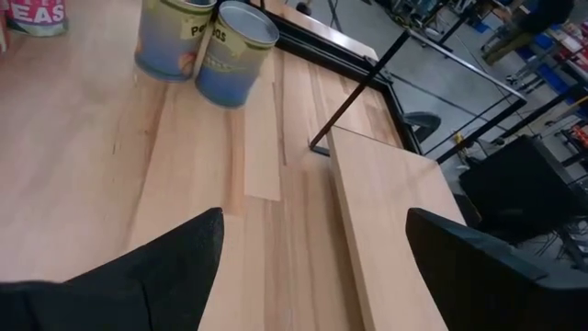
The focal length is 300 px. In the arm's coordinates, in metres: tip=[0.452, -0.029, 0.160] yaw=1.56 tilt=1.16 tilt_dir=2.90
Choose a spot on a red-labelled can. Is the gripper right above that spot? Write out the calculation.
Red-labelled can: at (38, 18)
Going straight down, the gripper lands at: (200, 328)
Offset right in the image ≈ -0.218 m
Offset up in the image ≈ 0.238 m
Image right, in the arm's axes = (cos(yaw), sin(yaw)) = (cos(1.56), sin(1.56)) = (0.011, 1.000)
Image up, in the arm's axes = (-sin(yaw), cos(yaw)) = (-1.000, 0.011)
Move = offset right · image right + offset up · image up = -0.218 · (0.011, 1.000) + 0.238 · (-1.000, 0.011) = (-0.240, -0.215) m
Target = tip + move = (0.452, -0.029) + (-0.240, -0.215) = (0.212, -0.244) m
Length of the move = √((-0.240)² + (-0.215)²) = 0.322 m
Lined up (within 0.02 m)? 0.322 ≥ 0.02, so no
